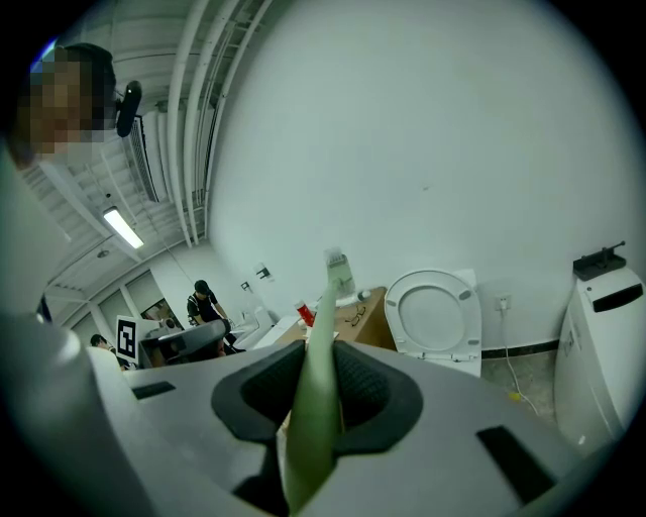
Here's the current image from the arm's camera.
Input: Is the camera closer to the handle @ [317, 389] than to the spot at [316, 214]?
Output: yes
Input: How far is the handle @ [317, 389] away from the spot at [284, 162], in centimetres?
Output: ~107.0 centimetres
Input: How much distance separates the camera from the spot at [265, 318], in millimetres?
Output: ~2168 millimetres
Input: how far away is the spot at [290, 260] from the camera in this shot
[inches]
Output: ~50.9 inches
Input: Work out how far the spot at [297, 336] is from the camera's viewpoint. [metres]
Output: ~0.858 metres
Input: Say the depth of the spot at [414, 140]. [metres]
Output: ~0.426 metres
